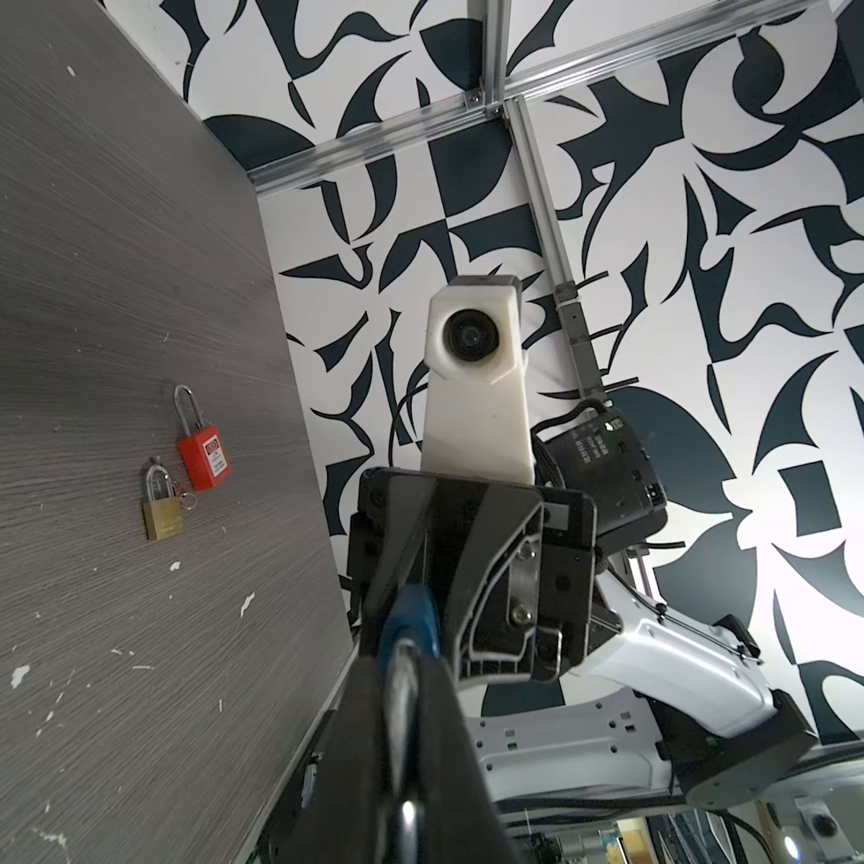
> Suppose both were swapped for identical balls at the same spots. Which ball would appear tinier, the brass padlock at (161, 516) or the silver shackle at (398, 688)?
the brass padlock
> Reading the objects left to right like words in a sentence, does the silver shackle at (398, 688) come before or after the brass padlock at (161, 516)?
after
> Sorting items by how far they are from the camera, closest first, does the red padlock at (204, 463) come after the silver shackle at (398, 688)?
yes
> To keep a tool well away from the red padlock at (204, 463), on which side of the silver shackle at (398, 688) should it wait, right or left in the image?
right
